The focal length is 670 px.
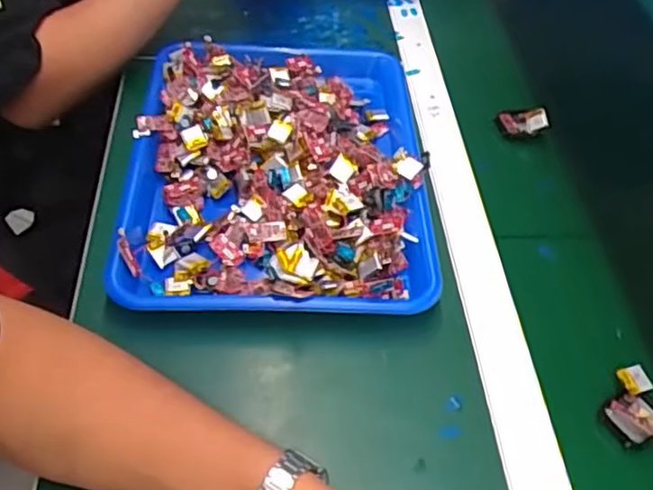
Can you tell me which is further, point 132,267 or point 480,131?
point 480,131

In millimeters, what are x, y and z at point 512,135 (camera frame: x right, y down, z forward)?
(185, -109, 661)

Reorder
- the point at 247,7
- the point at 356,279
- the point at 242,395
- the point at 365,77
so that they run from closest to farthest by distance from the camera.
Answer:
the point at 242,395
the point at 356,279
the point at 365,77
the point at 247,7

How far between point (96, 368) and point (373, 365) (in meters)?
0.190

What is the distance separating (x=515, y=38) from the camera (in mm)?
778

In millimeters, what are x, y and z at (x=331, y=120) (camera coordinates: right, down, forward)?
(5, -116, 619)

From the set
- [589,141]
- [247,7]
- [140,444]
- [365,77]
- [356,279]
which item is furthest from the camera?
[589,141]

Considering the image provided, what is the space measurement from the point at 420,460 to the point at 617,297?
21.0 centimetres

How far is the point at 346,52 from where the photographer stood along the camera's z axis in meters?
0.685

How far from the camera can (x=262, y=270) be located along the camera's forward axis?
52.1cm

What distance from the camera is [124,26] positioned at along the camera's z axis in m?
0.696

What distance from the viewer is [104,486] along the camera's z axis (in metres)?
0.385

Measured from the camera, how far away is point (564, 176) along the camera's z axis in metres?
0.631

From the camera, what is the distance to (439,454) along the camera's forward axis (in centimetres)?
44.0

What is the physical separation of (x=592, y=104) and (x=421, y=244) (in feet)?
1.426

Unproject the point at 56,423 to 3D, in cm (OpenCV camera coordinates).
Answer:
(-15.1, 10.0, 37.3)

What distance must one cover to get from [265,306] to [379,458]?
131 millimetres

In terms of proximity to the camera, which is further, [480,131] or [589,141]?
[589,141]

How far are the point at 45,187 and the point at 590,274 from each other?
1.990ft

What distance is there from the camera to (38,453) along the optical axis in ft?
1.239

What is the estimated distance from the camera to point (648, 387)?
475mm

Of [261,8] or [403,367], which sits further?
[261,8]
